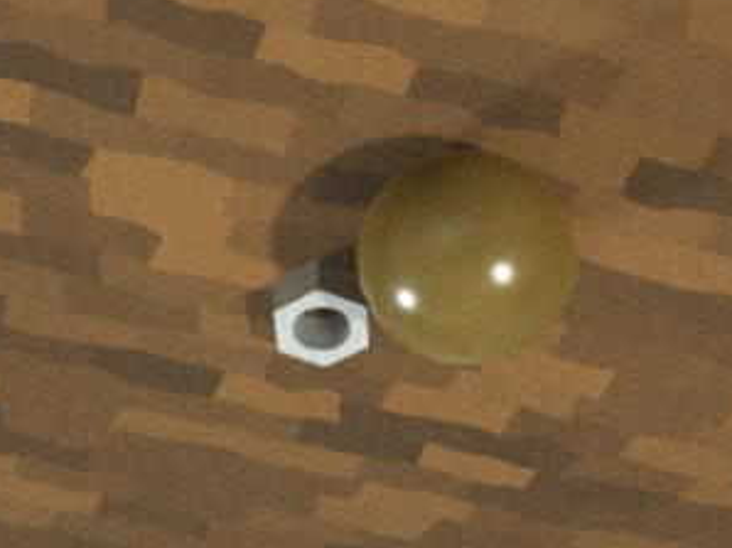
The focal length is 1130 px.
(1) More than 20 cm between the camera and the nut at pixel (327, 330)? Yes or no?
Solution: Yes
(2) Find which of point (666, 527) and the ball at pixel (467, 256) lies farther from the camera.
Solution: Point (666, 527)
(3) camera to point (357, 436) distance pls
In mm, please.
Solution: About 460 mm
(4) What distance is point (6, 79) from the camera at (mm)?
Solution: About 346 mm
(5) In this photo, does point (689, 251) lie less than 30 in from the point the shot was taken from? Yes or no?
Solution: Yes
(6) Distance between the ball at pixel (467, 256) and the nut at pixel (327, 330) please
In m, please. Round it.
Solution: About 0.10 m
